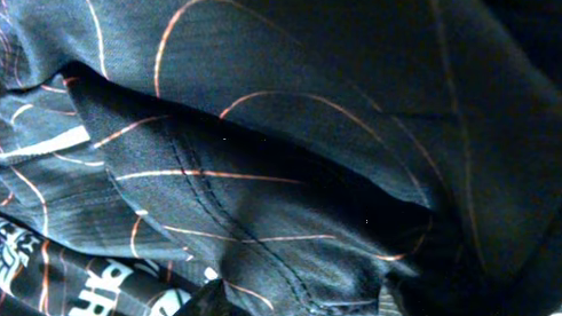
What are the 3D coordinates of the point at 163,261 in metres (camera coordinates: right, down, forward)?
(-0.044, 0.039, 0.140)

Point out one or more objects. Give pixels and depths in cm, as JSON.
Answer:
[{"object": "black cloth", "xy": [282, 139], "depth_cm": 8.7}]

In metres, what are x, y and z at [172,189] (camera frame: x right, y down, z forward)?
(-0.028, 0.008, 0.098)

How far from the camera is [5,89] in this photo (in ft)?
0.412

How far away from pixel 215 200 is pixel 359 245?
3.7 cm

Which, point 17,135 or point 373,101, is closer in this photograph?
point 373,101

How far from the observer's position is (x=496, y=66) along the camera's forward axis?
0.059 metres

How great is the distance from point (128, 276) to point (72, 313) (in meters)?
0.043

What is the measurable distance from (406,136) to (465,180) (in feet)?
0.046

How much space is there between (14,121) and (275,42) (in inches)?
4.20

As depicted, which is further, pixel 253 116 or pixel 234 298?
pixel 234 298

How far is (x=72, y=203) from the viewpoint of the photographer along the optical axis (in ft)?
0.464

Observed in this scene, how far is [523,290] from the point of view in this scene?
77 millimetres

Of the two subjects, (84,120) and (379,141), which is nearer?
(379,141)

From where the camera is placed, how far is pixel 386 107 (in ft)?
0.234

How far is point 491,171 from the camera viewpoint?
67mm

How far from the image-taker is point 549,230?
6.9 cm

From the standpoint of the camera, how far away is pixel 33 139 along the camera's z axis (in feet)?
0.432
